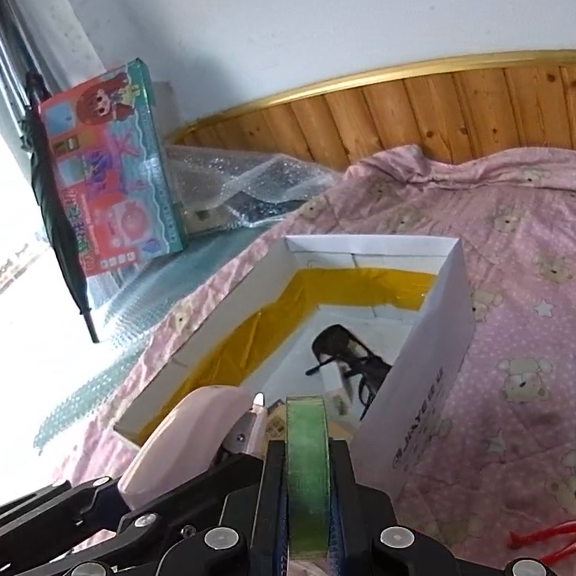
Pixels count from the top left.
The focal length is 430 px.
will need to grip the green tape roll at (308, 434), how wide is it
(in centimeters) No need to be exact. Just about 1 cm.
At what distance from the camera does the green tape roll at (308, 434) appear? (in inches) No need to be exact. The depth is 4 in.
